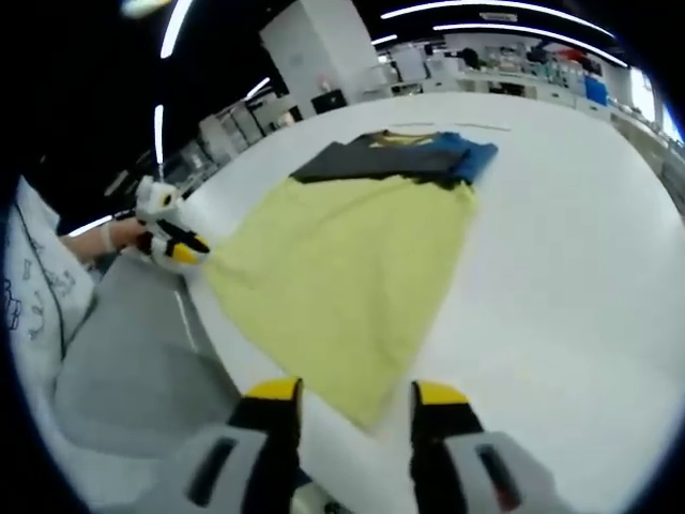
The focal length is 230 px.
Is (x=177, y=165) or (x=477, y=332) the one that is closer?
(x=477, y=332)

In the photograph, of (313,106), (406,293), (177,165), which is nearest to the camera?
(406,293)

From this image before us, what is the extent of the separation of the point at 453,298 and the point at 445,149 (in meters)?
0.25

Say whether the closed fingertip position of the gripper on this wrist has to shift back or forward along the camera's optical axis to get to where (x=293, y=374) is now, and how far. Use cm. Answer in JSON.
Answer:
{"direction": "forward", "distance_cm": 2.4}

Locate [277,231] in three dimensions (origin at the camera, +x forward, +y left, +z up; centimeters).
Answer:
(28.5, 10.1, 5.6)

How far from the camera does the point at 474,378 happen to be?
0.10m

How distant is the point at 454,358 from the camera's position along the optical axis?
0.12 meters

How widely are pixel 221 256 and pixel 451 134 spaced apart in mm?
445

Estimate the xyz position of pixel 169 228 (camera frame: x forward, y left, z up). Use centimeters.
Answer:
(31.1, 34.3, 8.5)

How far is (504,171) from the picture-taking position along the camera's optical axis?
0.691 ft

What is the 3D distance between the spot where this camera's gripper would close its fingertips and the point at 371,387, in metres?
0.01

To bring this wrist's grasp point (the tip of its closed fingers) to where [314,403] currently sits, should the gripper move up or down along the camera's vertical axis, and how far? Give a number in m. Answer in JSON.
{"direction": "down", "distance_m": 0.032}

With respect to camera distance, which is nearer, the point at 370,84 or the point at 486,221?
the point at 486,221

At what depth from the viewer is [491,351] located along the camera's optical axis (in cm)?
10.9

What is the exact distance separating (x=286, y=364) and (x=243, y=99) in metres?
6.12

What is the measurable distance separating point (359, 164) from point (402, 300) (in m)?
0.26

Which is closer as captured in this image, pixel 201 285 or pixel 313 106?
pixel 201 285

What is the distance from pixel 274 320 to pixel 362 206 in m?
0.15

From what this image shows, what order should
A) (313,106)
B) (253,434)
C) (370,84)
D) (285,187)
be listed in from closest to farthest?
1. (253,434)
2. (285,187)
3. (370,84)
4. (313,106)

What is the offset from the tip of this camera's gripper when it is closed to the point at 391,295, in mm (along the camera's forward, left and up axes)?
(32, -16, 40)

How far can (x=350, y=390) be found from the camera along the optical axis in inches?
5.12

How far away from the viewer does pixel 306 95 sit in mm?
2232

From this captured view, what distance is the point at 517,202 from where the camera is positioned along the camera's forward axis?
170mm

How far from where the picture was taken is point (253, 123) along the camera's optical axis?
4238 millimetres

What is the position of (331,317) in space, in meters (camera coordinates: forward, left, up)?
(0.170, 0.017, -0.033)

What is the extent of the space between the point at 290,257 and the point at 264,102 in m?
5.72

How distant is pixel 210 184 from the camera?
1025 millimetres
